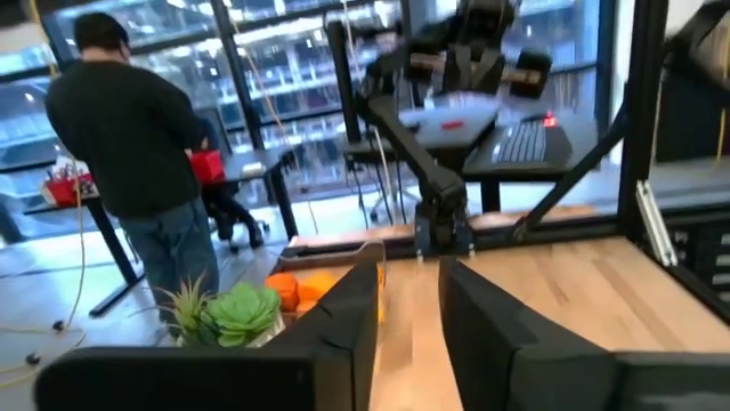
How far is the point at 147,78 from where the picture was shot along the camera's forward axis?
132.8 cm

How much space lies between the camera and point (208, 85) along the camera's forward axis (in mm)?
2953

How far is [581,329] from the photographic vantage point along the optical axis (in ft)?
1.690

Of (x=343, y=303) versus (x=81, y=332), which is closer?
(x=343, y=303)

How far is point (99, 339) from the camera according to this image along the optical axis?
2227 mm

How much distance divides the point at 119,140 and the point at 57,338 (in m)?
1.850

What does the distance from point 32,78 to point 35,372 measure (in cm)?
235.9

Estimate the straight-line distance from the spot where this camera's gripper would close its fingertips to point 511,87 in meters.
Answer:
0.493

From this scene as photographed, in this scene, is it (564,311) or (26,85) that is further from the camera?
(26,85)

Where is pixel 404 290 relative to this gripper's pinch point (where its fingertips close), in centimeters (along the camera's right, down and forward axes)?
(5.5, 12.9, 56.4)

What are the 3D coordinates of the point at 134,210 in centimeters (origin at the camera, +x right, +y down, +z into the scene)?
(-90.4, 0.6, 141.0)

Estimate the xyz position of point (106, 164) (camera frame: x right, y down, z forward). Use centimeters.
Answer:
(-95.9, -16.1, 133.7)

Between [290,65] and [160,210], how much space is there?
1.879 meters

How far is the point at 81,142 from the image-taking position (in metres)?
1.298

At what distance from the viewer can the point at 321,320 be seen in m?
0.068

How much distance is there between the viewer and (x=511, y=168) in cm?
90.1

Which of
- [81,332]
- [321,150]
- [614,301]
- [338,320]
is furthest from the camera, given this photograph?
[321,150]

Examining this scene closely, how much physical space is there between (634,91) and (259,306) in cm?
66.3

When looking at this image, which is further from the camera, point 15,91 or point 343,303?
point 15,91

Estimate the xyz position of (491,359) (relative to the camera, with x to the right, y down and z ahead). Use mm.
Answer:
(22, 27, 67)

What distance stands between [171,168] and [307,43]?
1830 millimetres

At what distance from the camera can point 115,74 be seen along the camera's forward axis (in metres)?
1.276

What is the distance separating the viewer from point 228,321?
444 mm

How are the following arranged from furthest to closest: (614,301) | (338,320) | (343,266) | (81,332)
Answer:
(81,332) > (343,266) > (614,301) > (338,320)

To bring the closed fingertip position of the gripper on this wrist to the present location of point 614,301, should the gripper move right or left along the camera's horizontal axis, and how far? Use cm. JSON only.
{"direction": "right", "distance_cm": 36.0}

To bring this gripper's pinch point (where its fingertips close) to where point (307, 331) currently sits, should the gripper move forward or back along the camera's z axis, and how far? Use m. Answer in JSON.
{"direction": "back", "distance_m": 0.046}

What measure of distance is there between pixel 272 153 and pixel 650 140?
1.976 meters
